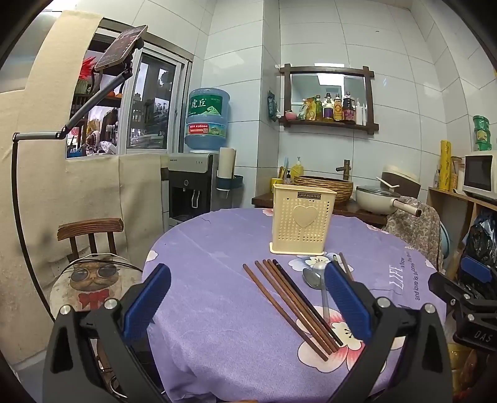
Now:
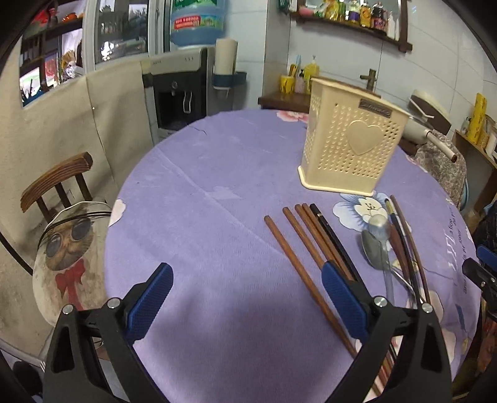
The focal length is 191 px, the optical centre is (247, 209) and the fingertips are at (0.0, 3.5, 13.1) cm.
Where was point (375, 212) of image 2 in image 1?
[320, 262]
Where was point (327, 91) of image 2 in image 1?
[278, 191]
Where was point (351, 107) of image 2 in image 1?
[293, 198]
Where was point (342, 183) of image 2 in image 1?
[296, 247]
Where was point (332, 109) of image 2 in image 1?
[281, 202]
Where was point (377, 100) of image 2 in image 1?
[309, 190]
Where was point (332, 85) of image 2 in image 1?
[279, 187]
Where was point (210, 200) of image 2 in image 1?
[211, 257]
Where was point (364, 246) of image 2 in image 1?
[304, 277]
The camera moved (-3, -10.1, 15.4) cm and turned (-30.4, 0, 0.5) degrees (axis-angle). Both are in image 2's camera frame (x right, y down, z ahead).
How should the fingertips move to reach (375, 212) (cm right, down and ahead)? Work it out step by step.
In image 1: (320, 262)
Lens distortion: too large to triangulate
Depth ≈ 24.6 cm
Right of the camera ≈ 19.7 cm
Down from the camera ≈ 0.5 cm
Offset = (right, down, depth) - fingertips = (19.7, 0.5, 24.6) - (0.0, 3.5, 13.1) = (19.7, -3.0, 11.5) cm
If I closed now, would that point be between the fingertips? no
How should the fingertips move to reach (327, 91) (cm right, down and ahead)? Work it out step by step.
In image 1: (278, 191)
Lens distortion: too large to triangulate
Depth ≈ 17.4 cm
Right of the camera ≈ 9.2 cm
Down from the camera ≈ -13.5 cm
Offset = (right, down, depth) - fingertips = (9.2, -13.5, 17.4) - (0.0, 3.5, 13.1) = (9.2, -17.0, 4.3) cm
If I closed now, would that point be between the fingertips? no
